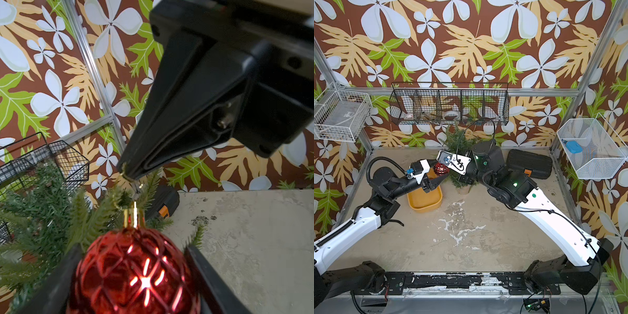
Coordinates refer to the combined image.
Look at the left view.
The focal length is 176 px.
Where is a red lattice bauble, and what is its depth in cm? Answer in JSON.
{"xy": [133, 272], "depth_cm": 6.2}
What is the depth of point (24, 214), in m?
0.17
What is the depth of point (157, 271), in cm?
6.3
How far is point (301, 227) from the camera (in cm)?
44.8
